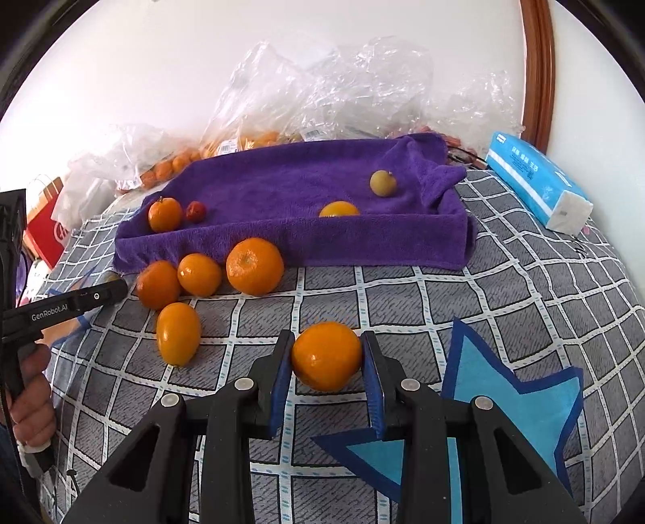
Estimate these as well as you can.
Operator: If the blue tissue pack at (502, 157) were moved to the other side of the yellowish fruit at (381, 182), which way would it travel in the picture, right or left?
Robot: left
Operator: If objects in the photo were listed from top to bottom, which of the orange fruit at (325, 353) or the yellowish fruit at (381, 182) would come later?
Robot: the orange fruit
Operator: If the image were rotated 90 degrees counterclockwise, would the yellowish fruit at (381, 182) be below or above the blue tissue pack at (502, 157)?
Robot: below
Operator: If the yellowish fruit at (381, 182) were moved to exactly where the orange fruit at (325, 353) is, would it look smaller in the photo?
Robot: no
